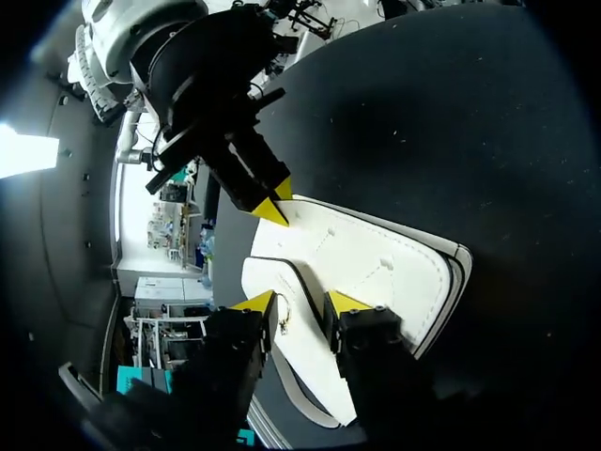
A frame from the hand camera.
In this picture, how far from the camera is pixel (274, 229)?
About 7.8 in.
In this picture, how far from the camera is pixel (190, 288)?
About 143.9 in.
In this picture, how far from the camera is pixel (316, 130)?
About 8.0 in.
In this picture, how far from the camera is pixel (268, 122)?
About 12.6 in.
